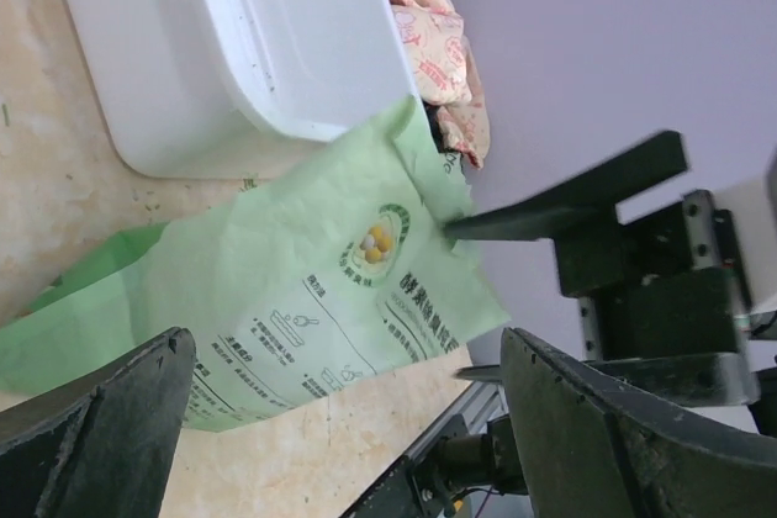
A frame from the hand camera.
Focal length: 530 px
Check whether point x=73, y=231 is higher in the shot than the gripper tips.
yes
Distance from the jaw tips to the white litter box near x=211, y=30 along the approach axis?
0.20 m
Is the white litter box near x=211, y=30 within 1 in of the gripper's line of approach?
no
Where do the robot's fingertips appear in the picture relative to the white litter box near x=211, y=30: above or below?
below
